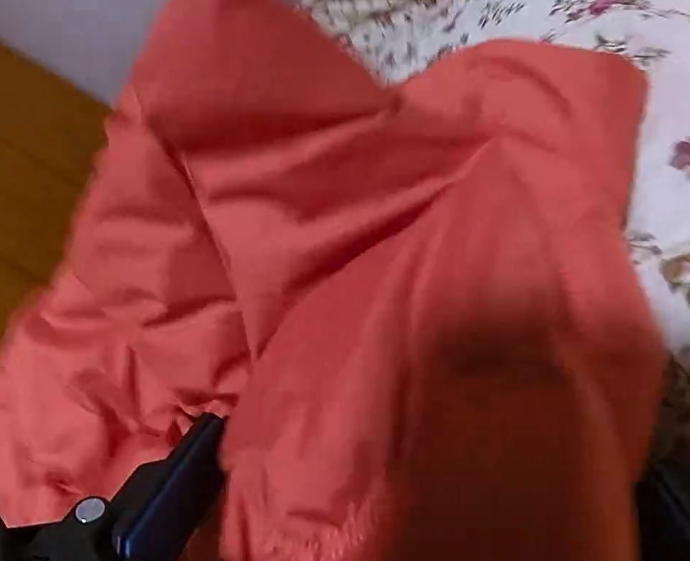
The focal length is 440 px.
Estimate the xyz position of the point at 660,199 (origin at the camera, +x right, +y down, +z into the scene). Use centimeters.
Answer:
(9.7, -2.6, 11.1)

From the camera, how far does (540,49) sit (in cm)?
13.2

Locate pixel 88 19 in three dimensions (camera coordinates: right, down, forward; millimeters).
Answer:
(-1004, -977, 1260)

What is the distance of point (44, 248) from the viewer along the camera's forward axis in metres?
1.299

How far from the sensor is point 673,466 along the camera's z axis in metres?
0.069

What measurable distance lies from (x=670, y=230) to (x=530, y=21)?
0.173m

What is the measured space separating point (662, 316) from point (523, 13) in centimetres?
21.4

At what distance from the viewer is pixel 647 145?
123mm

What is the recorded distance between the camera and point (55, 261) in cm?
131.5

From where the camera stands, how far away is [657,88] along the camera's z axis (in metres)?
0.127

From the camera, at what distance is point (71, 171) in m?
1.445

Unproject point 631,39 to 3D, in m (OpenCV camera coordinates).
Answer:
(0.123, -0.111, 0.147)

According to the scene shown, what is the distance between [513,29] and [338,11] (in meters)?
0.741

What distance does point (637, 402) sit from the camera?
77 millimetres

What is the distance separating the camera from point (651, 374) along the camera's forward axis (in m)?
0.079

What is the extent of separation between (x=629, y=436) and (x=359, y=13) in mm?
947

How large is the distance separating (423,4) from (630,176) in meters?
0.820
